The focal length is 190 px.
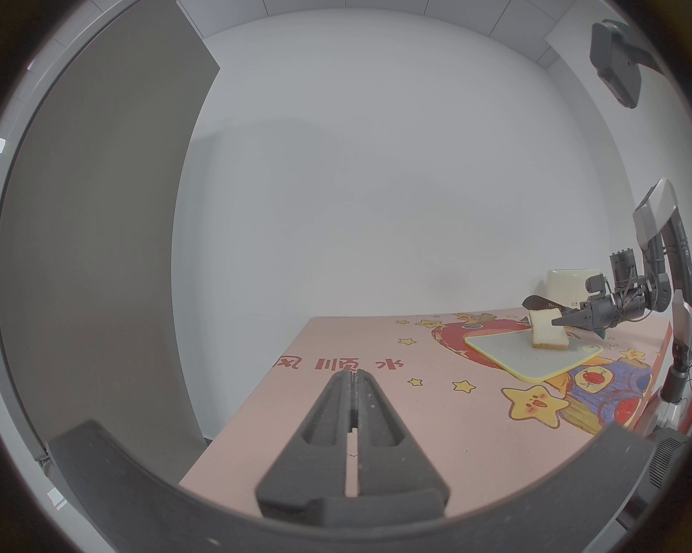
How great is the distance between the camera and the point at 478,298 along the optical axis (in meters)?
0.60

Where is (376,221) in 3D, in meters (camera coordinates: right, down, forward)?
(0.100, -0.183, 0.606)

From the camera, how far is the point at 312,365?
276 mm

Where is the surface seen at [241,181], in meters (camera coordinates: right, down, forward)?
(-0.391, -0.355, 0.611)

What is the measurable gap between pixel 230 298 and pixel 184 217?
411 millimetres

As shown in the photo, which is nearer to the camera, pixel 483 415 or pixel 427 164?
pixel 483 415

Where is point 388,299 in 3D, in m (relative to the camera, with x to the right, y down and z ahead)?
(0.140, 0.074, 0.608)

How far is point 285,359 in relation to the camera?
0.30 metres

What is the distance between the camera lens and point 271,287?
613 mm

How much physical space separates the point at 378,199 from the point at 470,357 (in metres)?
0.53

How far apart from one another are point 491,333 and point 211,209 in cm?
98.3

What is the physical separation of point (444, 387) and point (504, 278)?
2.116ft

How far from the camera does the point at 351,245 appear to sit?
60.7cm

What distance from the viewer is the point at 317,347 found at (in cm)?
35.0

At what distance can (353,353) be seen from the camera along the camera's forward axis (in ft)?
1.06

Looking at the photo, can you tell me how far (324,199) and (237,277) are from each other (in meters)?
0.41

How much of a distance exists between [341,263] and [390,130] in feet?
1.78

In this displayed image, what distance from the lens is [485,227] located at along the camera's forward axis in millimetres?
600

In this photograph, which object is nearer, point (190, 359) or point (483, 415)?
point (483, 415)

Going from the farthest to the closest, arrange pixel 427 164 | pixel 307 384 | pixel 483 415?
1. pixel 427 164
2. pixel 307 384
3. pixel 483 415

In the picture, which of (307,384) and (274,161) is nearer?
(307,384)

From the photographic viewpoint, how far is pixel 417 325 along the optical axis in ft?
1.59

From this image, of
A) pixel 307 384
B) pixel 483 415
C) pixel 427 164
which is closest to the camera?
pixel 483 415
